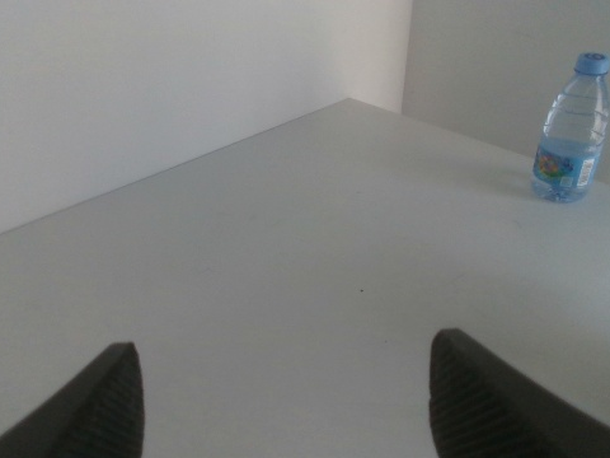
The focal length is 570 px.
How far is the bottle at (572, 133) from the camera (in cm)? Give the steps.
Actual size ≈ 16.7 cm
Edge pixels: (556, 202), (593, 52)
Size in the image = √((593 - 556)² + (202 - 52)²) = 154 px
Distance from the camera = focal length · actual size / size in the image = 570 · 16.7 / 154 = 61.8 cm
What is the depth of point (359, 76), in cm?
97.1
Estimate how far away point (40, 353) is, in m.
0.503
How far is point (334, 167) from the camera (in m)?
0.771
